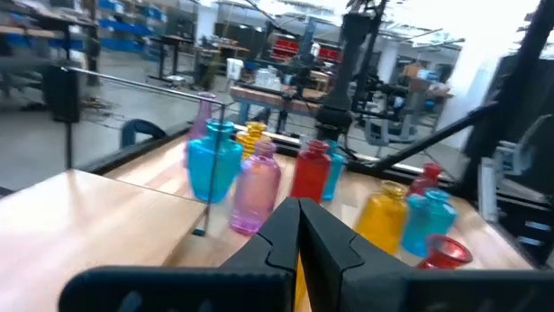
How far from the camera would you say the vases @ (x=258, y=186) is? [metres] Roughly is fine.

That's 0.39 metres.

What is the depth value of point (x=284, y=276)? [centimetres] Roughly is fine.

It's roughly 4 centimetres from the lens.

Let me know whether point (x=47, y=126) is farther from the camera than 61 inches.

Yes

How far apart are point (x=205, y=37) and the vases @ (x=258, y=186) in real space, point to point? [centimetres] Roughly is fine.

Approximately 449 centimetres.

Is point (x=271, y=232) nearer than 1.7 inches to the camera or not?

No

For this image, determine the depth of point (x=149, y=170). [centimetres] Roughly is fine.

Roughly 53 centimetres.

